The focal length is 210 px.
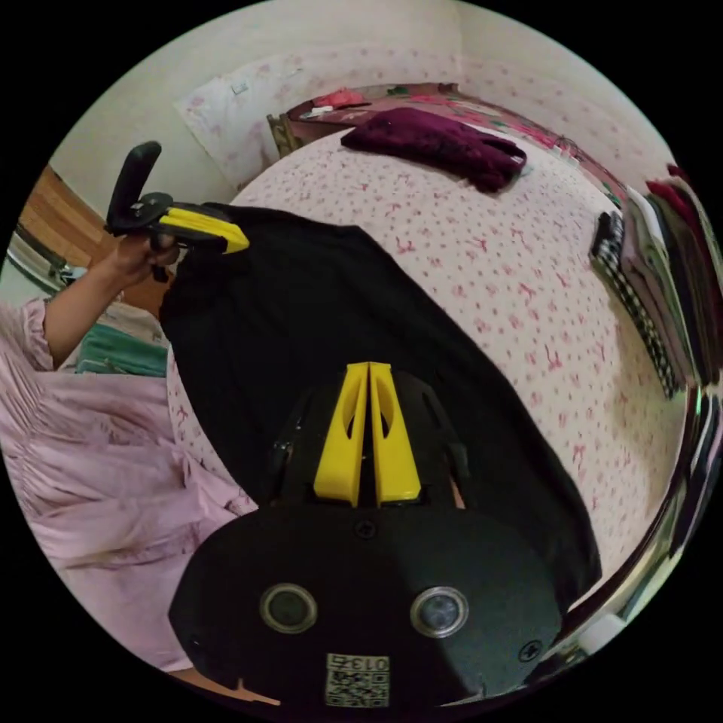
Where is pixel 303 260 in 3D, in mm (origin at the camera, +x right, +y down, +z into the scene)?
(-94, -176, 323)

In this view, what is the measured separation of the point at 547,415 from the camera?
0.748ft

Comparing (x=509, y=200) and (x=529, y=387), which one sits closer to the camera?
(x=529, y=387)

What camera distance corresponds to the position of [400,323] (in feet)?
0.90

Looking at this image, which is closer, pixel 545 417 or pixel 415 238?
pixel 545 417

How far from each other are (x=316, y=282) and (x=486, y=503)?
0.39 m

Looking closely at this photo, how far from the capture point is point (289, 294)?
311 mm

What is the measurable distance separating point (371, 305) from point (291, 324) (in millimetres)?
119

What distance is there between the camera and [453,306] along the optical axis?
283mm

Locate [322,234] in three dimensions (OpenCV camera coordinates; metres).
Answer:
(-0.065, -0.236, 0.335)

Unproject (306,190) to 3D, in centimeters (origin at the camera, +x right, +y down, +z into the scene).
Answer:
(-12.6, -42.1, 40.0)

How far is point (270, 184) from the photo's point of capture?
1.447 feet

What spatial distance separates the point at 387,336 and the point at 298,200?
1.326 feet

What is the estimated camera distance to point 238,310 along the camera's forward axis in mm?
322

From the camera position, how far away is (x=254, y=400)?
0.921ft

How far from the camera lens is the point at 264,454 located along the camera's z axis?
0.26m

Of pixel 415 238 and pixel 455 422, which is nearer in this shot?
pixel 455 422

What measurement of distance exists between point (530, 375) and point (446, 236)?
263 mm

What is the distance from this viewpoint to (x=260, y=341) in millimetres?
300

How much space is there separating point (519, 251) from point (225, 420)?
57.5 cm

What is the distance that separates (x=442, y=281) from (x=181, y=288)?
1.741 ft
